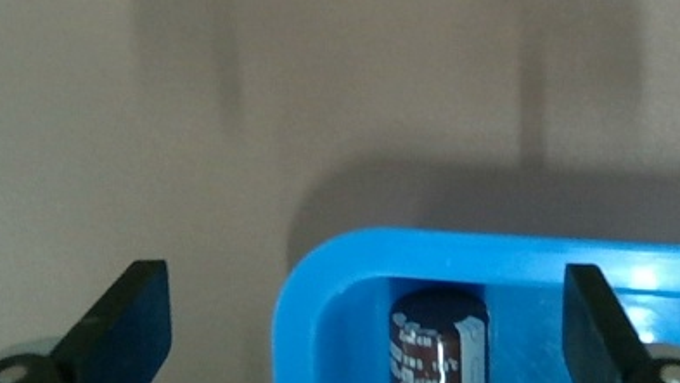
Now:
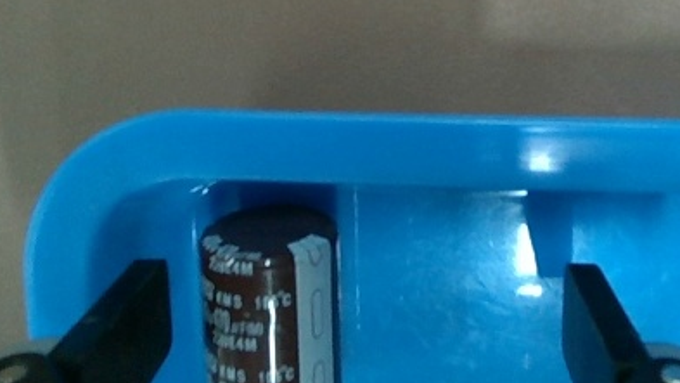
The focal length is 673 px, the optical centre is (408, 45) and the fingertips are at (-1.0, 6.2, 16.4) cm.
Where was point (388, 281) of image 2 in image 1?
[523, 352]
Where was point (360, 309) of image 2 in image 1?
[503, 372]
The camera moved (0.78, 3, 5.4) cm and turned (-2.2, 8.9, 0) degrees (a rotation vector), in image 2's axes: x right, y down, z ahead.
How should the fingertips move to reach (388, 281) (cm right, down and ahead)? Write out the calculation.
Match in image 1: (523, 352)
Lens distortion: small
With the camera's turn undone = (523, 352) rotated by (2.2, -8.9, 0) degrees = (416, 317)
Shift in y = 317 - 281 = 36 px
Pixels from centre = 317 - 45 = 272 px
Depth = (focal length · move down - pixels from centre · move ahead) / shift = (673 · 3 - 272 · 5.4) / 36 = (2019 - 1468.8) / 36 = 550.2 / 36 = 15.3 cm
Right of the camera = (x - centre x) · depth / focal length = (388 - 408) · 15.3 / 673 = -0.5 cm
Down from the camera = (y - centre y) · depth / focal length = (281 - 45) · 15.3 / 673 = 5.4 cm
From the fingertips = (right, down, depth) - fingertips = (-0.5, 5.4, 15.3) - (-1.0, 6.2, 16.4) = (0.5, -0.8, -1.1) cm
Is that point where the fingertips would close? yes
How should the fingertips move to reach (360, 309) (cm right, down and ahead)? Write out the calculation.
Match in image 1: (503, 372)
Lens distortion: small
With the camera's turn undone = (503, 372) rotated by (2.2, -8.9, 0) degrees = (397, 338)
Shift in x = 397 - 360 = 37 px
Pixels from centre = 397 - 408 = -11 px
Depth = (focal length · move right - pixels from centre · move ahead) / shift = (673 · 0.78 - (-11) · 5.4) / 37 = (524.94 - (-59.4)) / 37 = 584.34 / 37 = 15.8 cm
Right of the camera = (x - centre x) · depth / focal length = (360 - 408) · 15.8 / 673 = -1.1 cm
Down from the camera = (y - centre y) · depth / focal length = (309 - 45) · 15.8 / 673 = 6.2 cm
From the fingertips = (right, down, depth) - fingertips = (-1.1, 6.2, 15.8) - (-1.0, 6.2, 16.4) = (-0.1, 0.0, -0.6) cm
Is that point where the fingertips would close? yes
